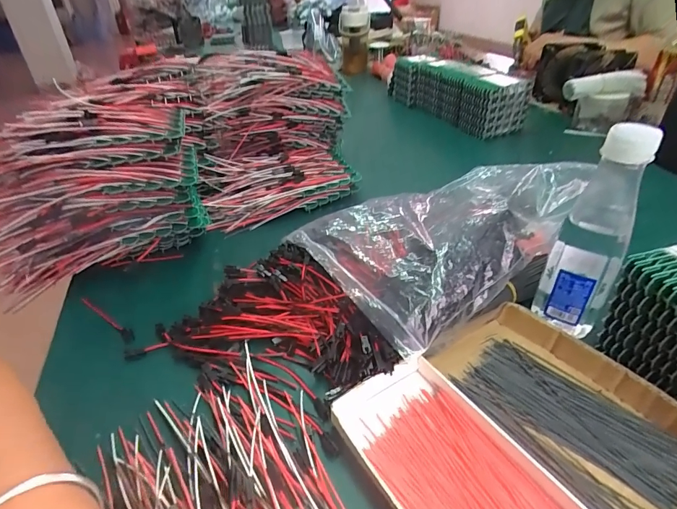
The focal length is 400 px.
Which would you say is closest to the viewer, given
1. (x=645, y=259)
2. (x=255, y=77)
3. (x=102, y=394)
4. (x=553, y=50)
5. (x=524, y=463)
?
(x=524, y=463)

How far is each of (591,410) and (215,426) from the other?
29.0 cm

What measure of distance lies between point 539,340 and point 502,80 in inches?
26.00

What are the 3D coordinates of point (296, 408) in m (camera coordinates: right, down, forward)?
(-0.034, 0.126, 0.332)

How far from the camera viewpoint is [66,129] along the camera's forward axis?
432 mm

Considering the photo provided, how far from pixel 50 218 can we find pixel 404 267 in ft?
1.219

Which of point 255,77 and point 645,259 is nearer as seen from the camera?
point 645,259

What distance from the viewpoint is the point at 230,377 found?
352 millimetres

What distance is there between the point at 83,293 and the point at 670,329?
1.781 feet

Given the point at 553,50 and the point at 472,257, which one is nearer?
the point at 472,257

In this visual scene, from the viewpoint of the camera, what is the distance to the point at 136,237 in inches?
18.16

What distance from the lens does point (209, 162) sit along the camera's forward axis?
584mm

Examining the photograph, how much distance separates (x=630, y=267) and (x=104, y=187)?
49.8cm

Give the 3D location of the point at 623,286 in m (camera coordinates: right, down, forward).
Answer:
(0.232, 0.026, 0.335)

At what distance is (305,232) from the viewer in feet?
1.399

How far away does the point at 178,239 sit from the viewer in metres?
0.505

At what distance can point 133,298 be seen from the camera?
17.60 inches

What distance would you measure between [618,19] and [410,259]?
101.8 cm

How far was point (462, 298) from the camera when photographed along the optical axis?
0.339m

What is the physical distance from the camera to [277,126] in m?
0.638

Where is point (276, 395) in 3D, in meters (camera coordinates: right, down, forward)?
(-0.052, 0.118, 0.341)

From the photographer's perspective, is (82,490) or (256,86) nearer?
(82,490)

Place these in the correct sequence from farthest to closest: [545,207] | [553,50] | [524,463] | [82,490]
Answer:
[553,50] > [545,207] > [524,463] > [82,490]
